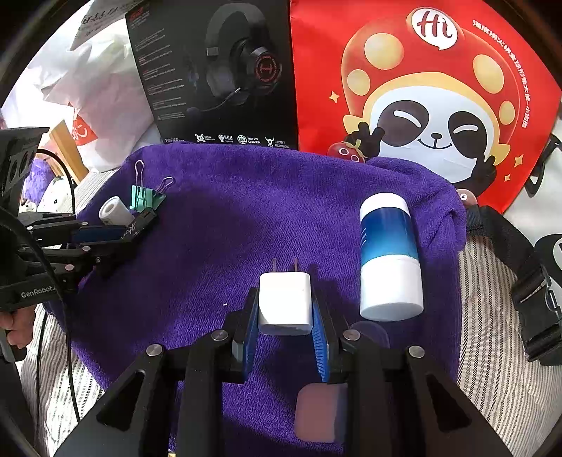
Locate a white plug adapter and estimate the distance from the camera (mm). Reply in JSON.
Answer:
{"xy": [285, 302], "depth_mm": 103}

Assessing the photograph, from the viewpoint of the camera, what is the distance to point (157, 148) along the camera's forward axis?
0.203 meters

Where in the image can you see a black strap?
(527,281)

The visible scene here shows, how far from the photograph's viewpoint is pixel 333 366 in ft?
0.209

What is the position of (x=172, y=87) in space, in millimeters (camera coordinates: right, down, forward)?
(-131, -175, 179)

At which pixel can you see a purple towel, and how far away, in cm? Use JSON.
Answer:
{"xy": [228, 218], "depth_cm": 16.9}

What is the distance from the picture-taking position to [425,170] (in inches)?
5.10

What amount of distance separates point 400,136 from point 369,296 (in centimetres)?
11.9

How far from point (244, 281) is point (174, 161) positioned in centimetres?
15.7

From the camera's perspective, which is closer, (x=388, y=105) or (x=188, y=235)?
(x=388, y=105)

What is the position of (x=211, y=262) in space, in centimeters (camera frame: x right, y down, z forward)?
(-5.3, 1.7, 14.7)

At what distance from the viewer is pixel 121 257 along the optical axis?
142 mm

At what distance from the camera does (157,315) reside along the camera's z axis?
12.5 centimetres

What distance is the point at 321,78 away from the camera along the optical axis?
0.127 meters

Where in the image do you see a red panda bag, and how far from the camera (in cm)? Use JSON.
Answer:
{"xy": [422, 95], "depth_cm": 10.2}

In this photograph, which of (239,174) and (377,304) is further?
(239,174)

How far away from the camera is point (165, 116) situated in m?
0.219

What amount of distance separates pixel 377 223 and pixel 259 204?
3.77 inches

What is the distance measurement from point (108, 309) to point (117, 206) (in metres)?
0.094

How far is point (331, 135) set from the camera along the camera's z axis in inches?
6.33

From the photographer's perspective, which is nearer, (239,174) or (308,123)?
(308,123)
